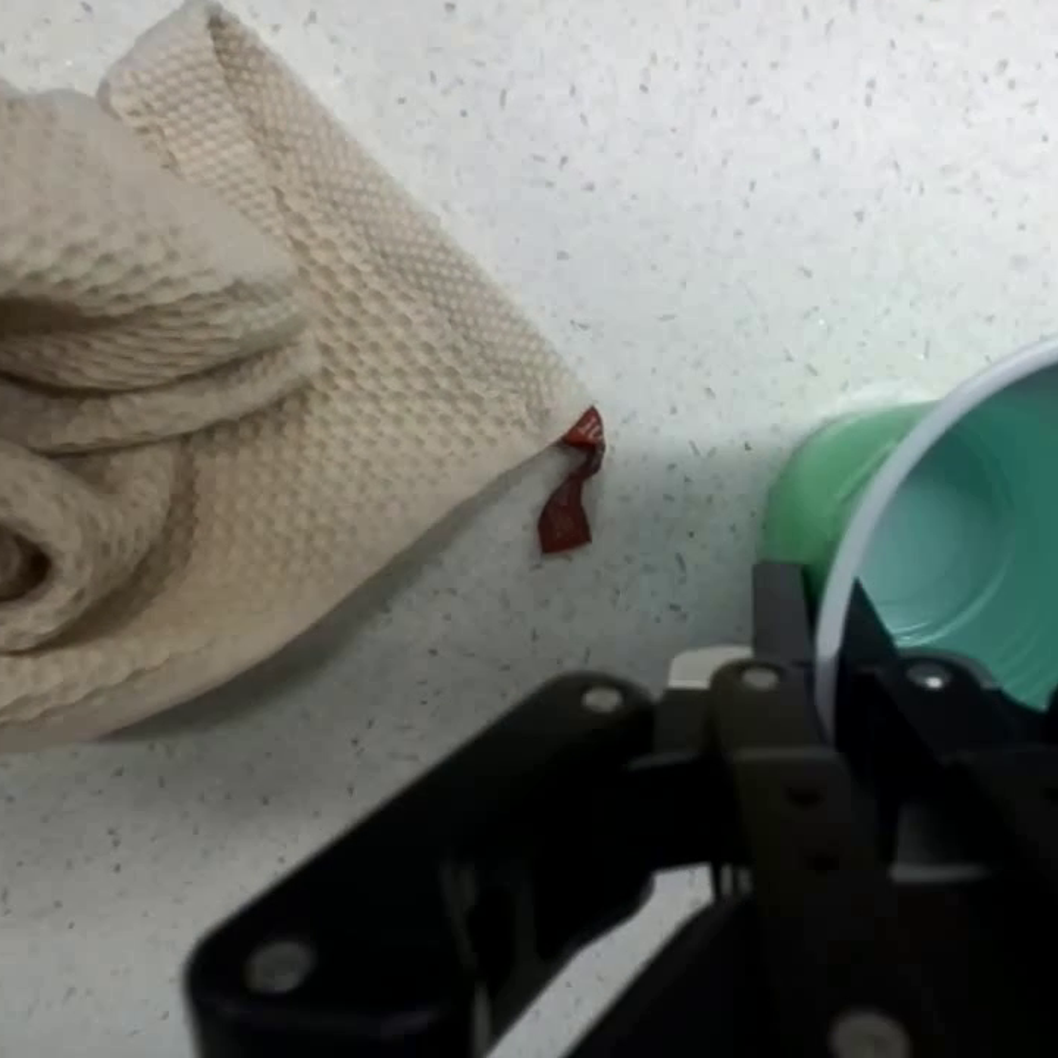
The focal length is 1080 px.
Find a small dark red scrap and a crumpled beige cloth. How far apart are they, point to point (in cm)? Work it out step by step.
Small dark red scrap: at (569, 492), depth ≈ 26.2 cm
Crumpled beige cloth: at (63, 441), depth ≈ 23.6 cm
Offset in the image plane ≈ 11.0 cm
Depth offset = 26.2 - 23.6 = 2.6 cm
Distance = √(offset in the image plane² + depth offset²) = √(11.0² + 2.6²) = 11.3 cm
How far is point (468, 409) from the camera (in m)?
0.26
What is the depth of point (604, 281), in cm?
25.7
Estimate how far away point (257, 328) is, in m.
0.22
